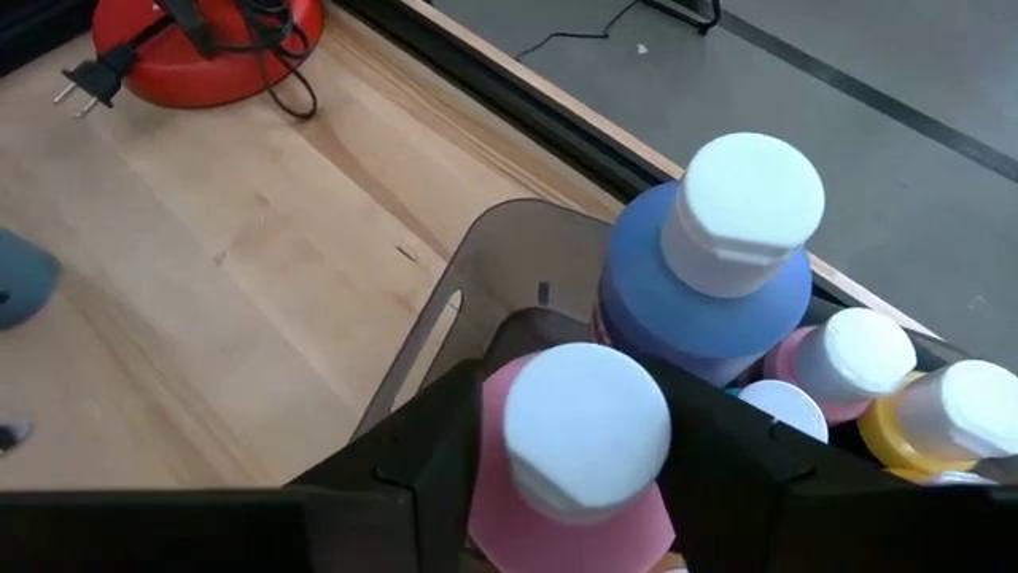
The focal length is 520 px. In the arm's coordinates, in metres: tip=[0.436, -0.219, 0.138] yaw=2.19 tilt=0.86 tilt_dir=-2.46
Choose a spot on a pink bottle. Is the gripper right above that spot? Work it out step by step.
Pink bottle: at (576, 446)
Spot straight below the gripper: (569, 374)
Gap right in the picture: about 0.000 m
Gap up in the picture: about -0.019 m
Picture right, in the arm's axes = (cos(yaw), sin(yaw)) = (cos(2.19), sin(2.19)) = (-0.580, 0.814)
Picture up, in the arm's axes = (-sin(yaw), cos(yaw)) = (-0.814, -0.580)
Move = gap right * picture right + gap up * picture up = 0.000 * (-0.580, 0.814) + (-0.019) * (-0.814, -0.580) = (0.015, 0.011) m
Target = tip + move = (0.436, -0.219) + (0.015, 0.011) = (0.451, -0.208) m
Distance to move = sqrt(0.015^2 + 0.011^2) = 0.019 m
Lined up (within 0.02 m)? 0.019 < 0.02, so yes
